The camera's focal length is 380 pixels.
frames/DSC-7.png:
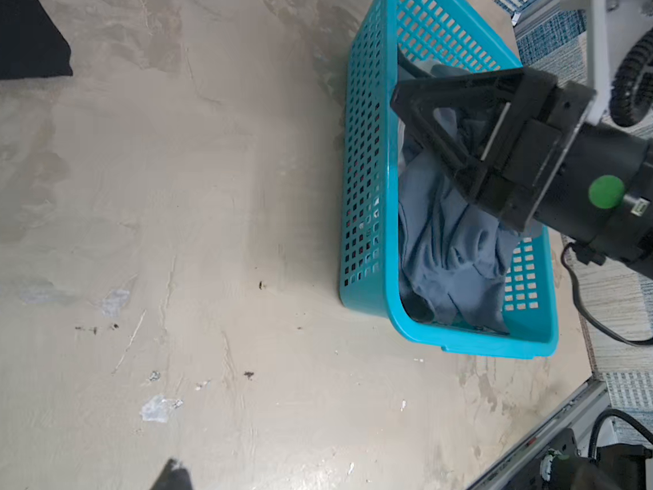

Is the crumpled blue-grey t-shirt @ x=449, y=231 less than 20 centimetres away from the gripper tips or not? No
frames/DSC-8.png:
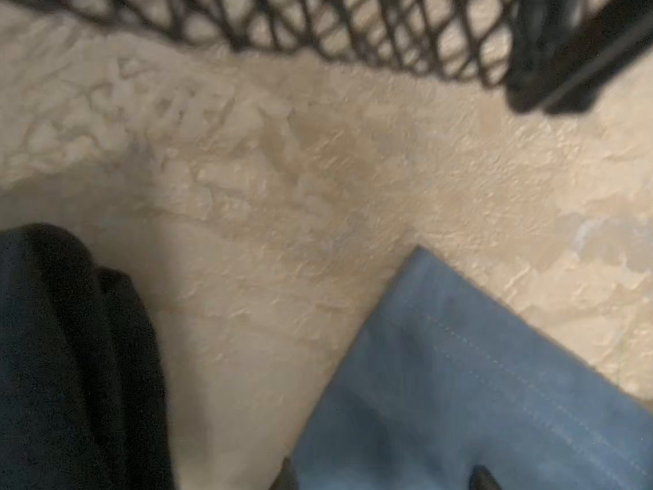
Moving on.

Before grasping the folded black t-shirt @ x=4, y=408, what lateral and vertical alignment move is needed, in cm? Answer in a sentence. To face the folded black t-shirt @ x=4, y=408 head-on, the hand should translate 8.3 centimetres to the left and 2.3 centimetres up.
